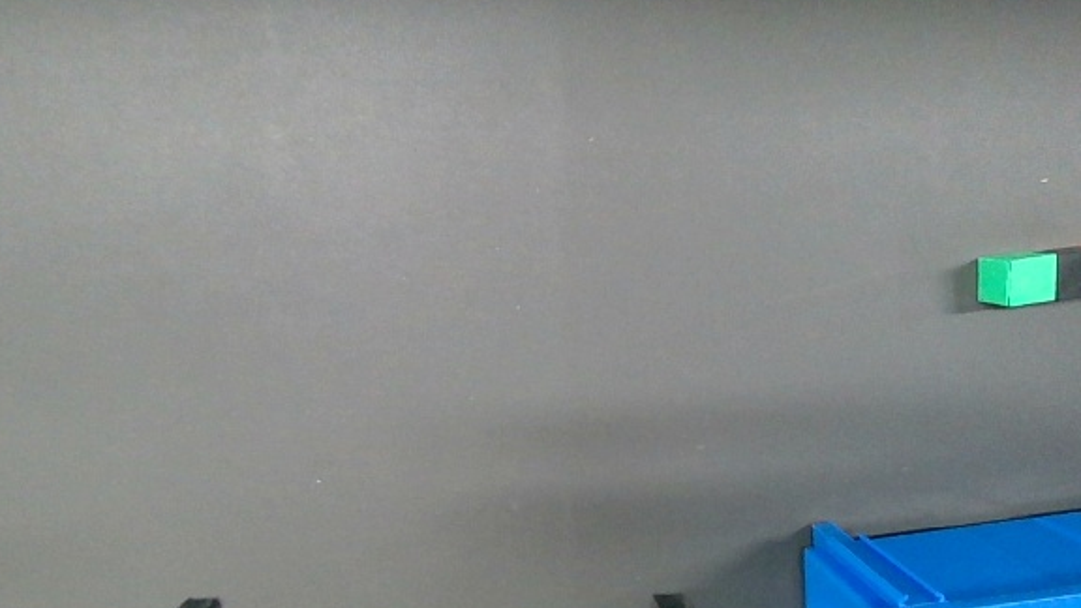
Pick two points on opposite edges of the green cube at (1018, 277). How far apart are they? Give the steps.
True size ≈ 3.6 cm
Opposite edges: (1018, 256), (1018, 304)
Size in pixels = 304 − 256 = 48 px
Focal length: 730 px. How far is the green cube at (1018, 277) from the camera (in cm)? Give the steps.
Depth = focal length × true size / size in pixels = 730 × 3.6 / 48 = 54.8 cm
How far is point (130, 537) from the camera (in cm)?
59.3
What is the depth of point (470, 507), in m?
0.59
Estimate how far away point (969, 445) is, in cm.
59.2
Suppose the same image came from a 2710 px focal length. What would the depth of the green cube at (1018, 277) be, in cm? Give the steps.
Depth = focal length × true size / size in pixels = 2710 × 3.6 / 48 = 203.2 cm
